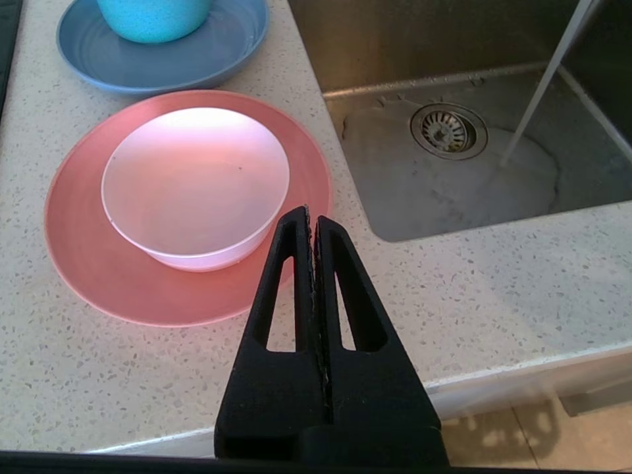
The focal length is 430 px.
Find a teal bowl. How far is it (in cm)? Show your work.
Location: (146, 20)
Endpoints: (106, 21), (204, 21)
Size in the image = 204 − 106 = 98 px
Actual size ≈ 9.1 cm
Depth = focal length × actual size ÷ size in the image = 430 × 9.1 ÷ 98 = 39.9 cm
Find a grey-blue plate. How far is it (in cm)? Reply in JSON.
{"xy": [131, 68], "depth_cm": 40.3}
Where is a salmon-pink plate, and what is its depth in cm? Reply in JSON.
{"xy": [155, 295], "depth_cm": 28.2}
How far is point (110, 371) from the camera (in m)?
0.281
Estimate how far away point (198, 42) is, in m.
0.419
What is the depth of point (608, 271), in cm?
30.3
